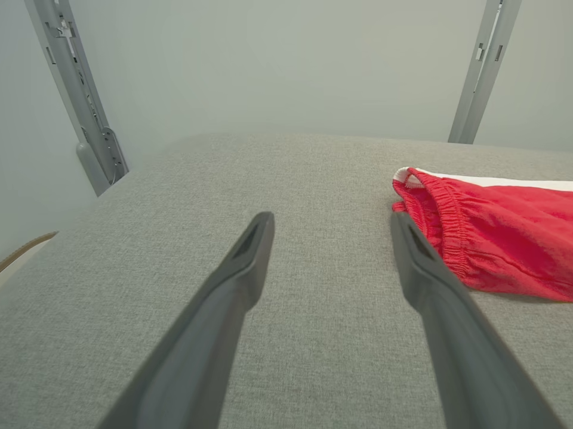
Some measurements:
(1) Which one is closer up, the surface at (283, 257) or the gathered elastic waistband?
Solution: the gathered elastic waistband
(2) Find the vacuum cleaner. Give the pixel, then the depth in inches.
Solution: I don't see the vacuum cleaner anywhere in the frame.
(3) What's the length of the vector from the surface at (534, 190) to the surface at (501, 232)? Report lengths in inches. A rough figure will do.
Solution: about 5 inches
